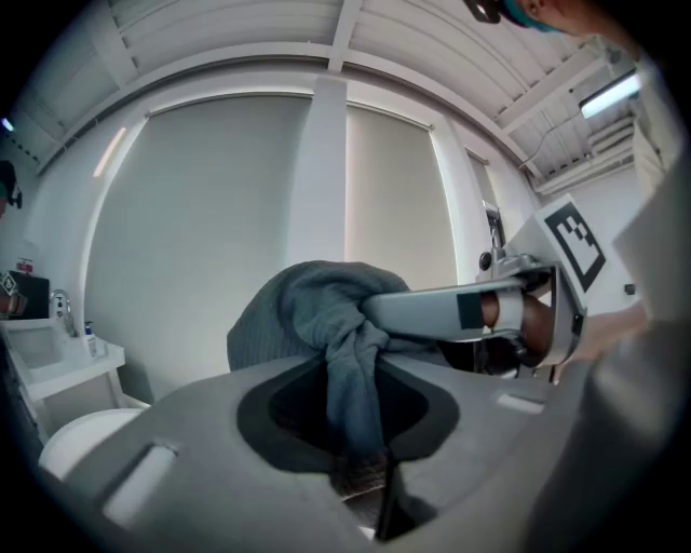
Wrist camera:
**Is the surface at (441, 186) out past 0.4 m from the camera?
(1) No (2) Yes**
(2)

